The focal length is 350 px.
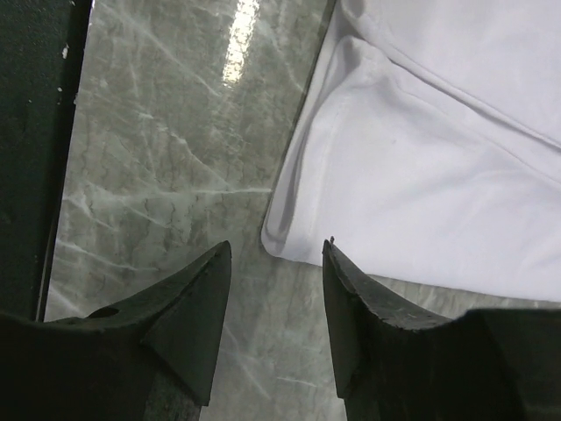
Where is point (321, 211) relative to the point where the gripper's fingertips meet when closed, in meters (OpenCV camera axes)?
(0.023, -0.017, 0.031)

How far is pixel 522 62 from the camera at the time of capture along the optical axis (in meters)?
0.207

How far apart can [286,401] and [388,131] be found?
169 mm

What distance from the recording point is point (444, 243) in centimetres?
22.4

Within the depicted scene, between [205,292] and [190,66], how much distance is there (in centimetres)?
9.0

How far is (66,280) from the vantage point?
141 millimetres

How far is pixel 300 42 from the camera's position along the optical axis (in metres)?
0.152

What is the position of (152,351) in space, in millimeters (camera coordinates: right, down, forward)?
(-26, 27, 66)

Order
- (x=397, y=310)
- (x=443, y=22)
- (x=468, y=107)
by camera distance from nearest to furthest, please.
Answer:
(x=397, y=310) < (x=443, y=22) < (x=468, y=107)

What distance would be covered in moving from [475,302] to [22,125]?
0.948 feet

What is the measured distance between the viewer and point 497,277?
10.18 inches

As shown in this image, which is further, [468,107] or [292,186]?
[468,107]

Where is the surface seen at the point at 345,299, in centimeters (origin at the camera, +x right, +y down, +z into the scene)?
(1.5, 2.3, 8.8)

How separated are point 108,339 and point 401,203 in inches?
7.00

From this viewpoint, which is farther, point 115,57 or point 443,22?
point 443,22

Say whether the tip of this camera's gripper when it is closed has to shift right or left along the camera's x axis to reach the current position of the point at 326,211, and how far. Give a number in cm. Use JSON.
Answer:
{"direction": "right", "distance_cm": 2.6}

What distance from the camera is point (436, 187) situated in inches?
8.16

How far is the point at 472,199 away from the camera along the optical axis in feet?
0.733

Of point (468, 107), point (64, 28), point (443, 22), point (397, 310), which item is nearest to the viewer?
point (397, 310)

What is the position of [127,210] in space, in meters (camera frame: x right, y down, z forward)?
(-0.067, 0.001, 0.143)

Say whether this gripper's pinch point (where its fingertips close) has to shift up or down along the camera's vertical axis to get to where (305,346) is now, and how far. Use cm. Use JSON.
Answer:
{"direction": "down", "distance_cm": 6.3}

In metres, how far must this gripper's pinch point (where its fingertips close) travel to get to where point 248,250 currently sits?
0.025

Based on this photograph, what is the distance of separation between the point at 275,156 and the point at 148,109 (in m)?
0.058

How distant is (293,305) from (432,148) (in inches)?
4.70

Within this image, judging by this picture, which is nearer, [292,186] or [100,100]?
[100,100]

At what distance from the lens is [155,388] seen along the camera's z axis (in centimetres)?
6.9

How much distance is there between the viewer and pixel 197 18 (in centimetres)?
13.3
